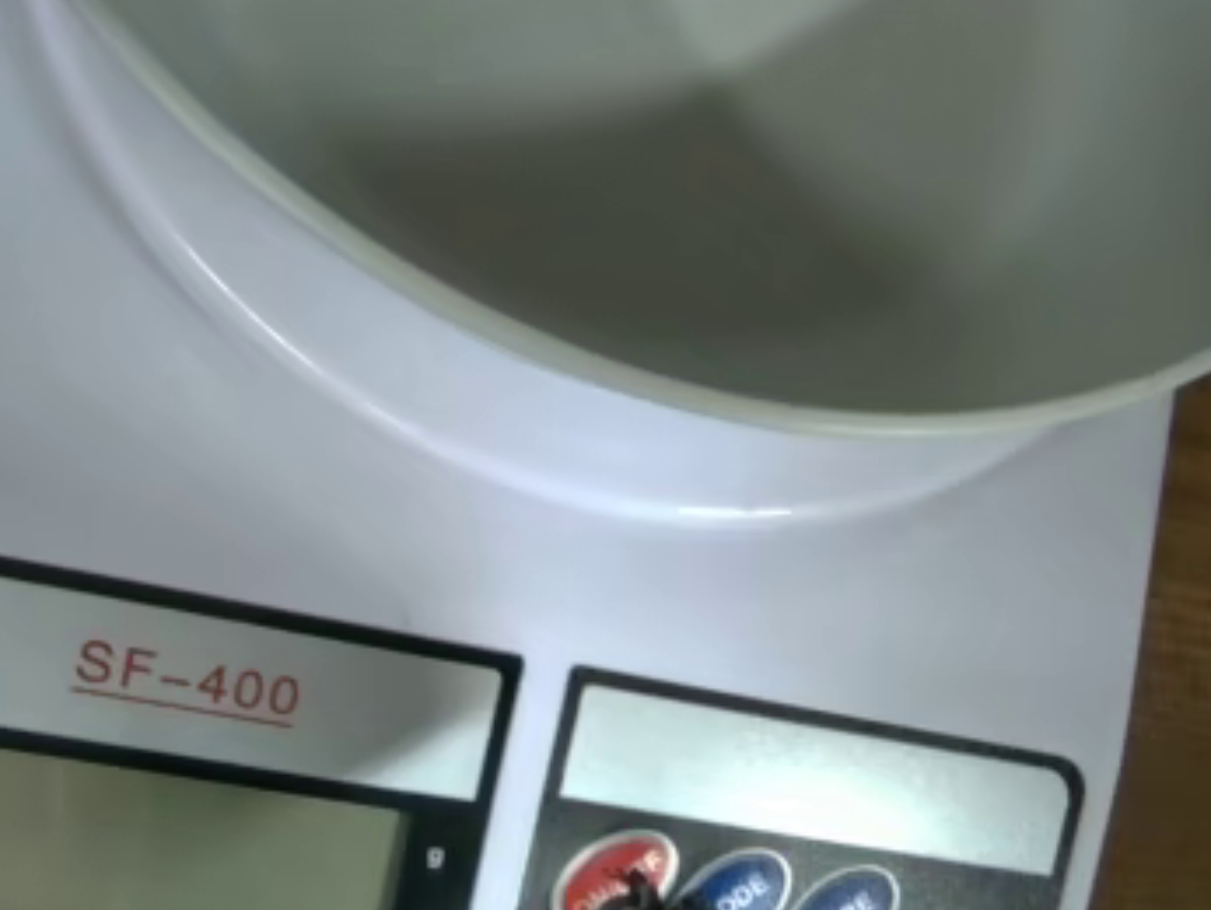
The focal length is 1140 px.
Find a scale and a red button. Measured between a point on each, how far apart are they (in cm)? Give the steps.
Scale: pixel (316, 638), depth ≈ 12.3 cm
Red button: pixel (628, 852), depth ≈ 13.3 cm
Offset across the image ≈ 4.2 cm
Depth offset = 13.3 - 12.3 = 1.0 cm
Distance = sqrt(offset across the image^2 + depth offset^2) = sqrt(4.2^2 + 1.0^2) = 4.3 cm
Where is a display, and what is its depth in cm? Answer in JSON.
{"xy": [54, 841], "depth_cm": 11.8}
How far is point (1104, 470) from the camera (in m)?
0.148
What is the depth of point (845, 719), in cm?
13.9
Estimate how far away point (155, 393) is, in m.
0.119
